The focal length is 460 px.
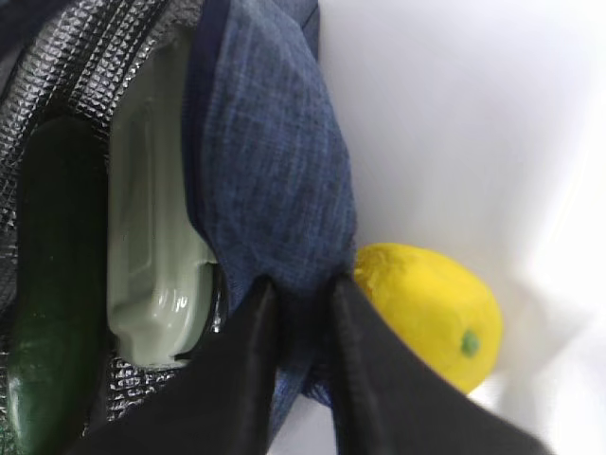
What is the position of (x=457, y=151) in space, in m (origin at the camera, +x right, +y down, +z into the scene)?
(0.053, -0.021, 0.163)

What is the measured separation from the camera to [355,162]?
0.19 metres

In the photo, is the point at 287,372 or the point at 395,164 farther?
the point at 395,164

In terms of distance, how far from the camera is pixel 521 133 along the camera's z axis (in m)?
0.15

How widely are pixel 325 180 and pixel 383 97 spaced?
3.32 inches

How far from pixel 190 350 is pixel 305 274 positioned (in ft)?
0.19

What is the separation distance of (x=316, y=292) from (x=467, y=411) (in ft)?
0.17

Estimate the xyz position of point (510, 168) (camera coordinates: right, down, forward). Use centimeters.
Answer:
(6.5, -1.3, 14.9)

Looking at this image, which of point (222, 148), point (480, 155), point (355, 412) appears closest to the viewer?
point (355, 412)

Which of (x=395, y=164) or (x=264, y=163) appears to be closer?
(x=264, y=163)

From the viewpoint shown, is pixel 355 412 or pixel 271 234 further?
pixel 271 234

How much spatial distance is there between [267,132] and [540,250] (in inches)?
3.49

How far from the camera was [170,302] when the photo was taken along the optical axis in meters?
0.14

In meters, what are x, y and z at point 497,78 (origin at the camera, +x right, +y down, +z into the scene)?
(0.064, -0.044, 0.155)

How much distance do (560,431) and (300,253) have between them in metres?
0.09

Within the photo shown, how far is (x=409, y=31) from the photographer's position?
177 mm

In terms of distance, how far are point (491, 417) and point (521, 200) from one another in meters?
0.10

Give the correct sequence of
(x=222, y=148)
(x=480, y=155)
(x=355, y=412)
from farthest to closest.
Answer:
(x=480, y=155), (x=222, y=148), (x=355, y=412)

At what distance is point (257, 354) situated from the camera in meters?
0.08

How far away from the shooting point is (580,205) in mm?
131

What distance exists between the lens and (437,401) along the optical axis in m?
0.07

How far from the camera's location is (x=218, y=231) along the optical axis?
0.371ft

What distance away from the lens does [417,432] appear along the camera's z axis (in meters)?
0.06
